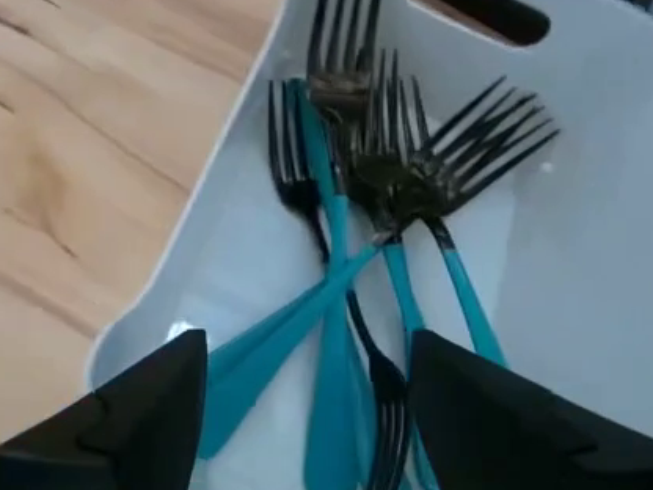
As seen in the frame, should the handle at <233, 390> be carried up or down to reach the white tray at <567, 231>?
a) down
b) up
b) up
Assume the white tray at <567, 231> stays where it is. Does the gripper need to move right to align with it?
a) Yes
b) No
a) Yes
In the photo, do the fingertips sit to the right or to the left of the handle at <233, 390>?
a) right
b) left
a) right
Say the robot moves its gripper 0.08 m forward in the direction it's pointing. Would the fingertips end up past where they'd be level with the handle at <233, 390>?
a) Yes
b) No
a) Yes
